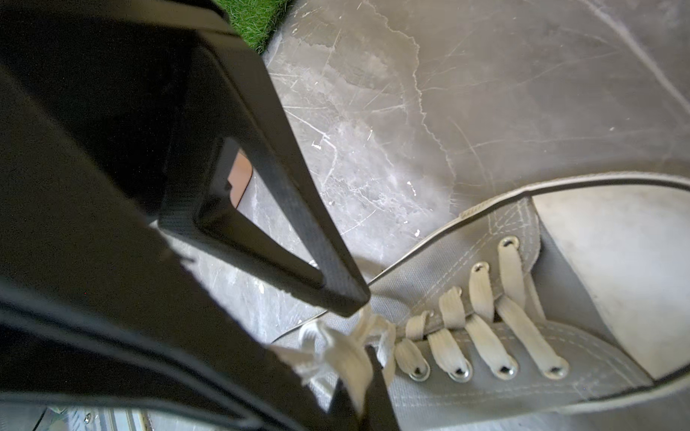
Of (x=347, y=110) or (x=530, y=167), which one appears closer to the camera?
(x=530, y=167)

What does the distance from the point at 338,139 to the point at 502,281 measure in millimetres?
170

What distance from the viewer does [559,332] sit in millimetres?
91

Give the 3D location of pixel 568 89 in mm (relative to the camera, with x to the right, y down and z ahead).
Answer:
(134, -70, 145)

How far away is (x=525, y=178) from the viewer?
0.15m

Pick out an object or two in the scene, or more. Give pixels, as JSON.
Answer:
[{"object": "bunched lace", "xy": [350, 354]}]

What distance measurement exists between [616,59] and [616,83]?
0.59 inches

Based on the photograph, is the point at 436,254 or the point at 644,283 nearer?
the point at 644,283

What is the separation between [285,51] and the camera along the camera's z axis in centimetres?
30.6

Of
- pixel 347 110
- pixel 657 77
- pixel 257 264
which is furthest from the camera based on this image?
pixel 347 110

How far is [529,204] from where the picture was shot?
0.375 feet

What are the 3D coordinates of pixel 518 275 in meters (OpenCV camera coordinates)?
(0.071, 0.023, 0.101)

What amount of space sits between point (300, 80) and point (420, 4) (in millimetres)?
134

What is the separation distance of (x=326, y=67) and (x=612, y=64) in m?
0.22

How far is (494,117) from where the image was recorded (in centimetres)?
16.3

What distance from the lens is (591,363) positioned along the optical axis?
8.7 centimetres

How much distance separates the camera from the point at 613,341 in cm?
8.5

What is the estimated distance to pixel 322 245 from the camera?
0.08 metres
